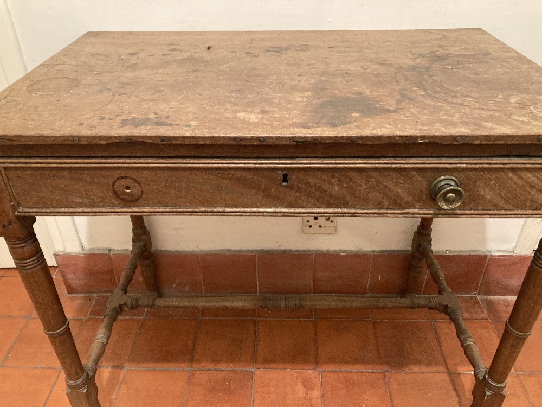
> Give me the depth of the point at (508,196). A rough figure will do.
947 mm
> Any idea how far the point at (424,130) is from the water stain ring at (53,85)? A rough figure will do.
574 mm
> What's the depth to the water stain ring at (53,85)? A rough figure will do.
1023 mm
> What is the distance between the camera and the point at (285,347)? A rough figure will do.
1353 mm
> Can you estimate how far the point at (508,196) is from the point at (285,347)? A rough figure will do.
599 mm
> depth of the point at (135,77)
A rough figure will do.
1041 mm
